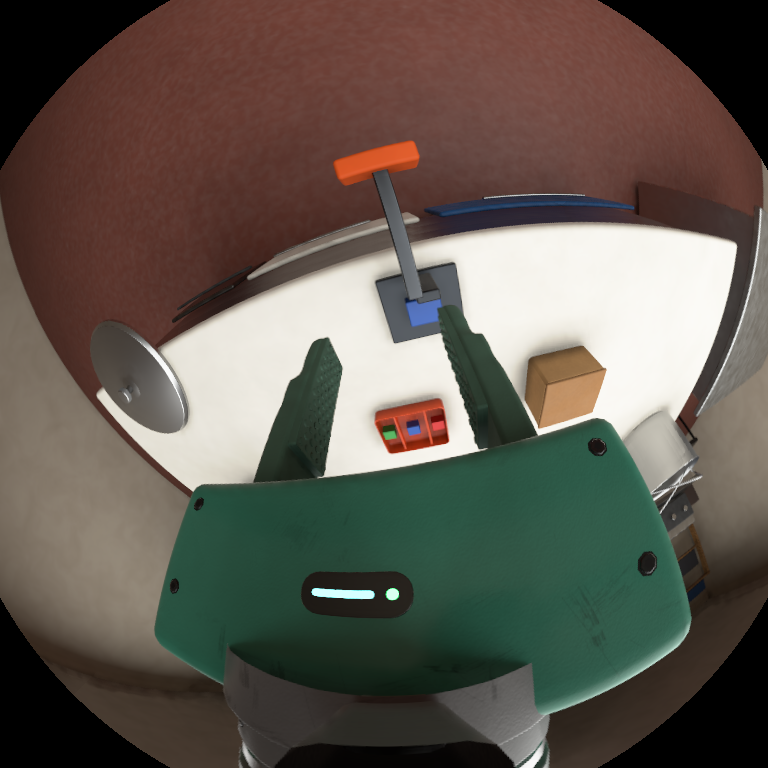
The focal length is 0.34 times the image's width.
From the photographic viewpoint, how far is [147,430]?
611mm

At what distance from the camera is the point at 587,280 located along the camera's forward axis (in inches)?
13.58

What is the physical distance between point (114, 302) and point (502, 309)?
2.272 metres

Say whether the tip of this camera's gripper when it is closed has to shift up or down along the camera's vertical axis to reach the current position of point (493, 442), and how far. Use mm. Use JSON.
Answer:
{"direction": "down", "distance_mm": 46}

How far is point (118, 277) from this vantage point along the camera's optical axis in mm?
1010

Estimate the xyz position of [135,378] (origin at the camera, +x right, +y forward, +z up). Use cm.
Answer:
(-61.1, 44.8, 1.4)

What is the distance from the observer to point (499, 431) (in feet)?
0.204

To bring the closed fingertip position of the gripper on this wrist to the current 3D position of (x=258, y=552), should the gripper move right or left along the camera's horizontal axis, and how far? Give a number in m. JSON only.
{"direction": "left", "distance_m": 0.027}

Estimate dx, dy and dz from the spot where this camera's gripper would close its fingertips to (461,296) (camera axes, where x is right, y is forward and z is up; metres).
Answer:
(0.118, 0.239, 0.106)

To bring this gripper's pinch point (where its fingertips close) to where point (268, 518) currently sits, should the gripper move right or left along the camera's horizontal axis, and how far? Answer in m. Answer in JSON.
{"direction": "left", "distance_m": 0.026}

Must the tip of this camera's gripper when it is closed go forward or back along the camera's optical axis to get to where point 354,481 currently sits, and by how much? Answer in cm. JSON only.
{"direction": "back", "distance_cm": 9.3}

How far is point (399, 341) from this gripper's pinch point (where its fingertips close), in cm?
28.1

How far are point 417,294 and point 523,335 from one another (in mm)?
251

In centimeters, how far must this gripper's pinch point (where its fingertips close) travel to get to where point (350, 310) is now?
27.4

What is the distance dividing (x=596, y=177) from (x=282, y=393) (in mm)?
1704

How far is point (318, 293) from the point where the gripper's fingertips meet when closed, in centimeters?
27.7

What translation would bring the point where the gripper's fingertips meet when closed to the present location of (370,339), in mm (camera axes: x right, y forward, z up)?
(-24, 288, 45)

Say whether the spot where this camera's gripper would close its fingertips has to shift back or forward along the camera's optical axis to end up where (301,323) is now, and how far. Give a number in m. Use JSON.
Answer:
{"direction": "forward", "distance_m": 0.266}

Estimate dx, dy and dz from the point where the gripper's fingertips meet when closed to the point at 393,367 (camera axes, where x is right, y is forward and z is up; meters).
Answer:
(0.015, 0.325, 0.001)

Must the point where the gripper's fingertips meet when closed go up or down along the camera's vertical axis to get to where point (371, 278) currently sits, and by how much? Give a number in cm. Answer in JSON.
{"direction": "up", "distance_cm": 12.5}
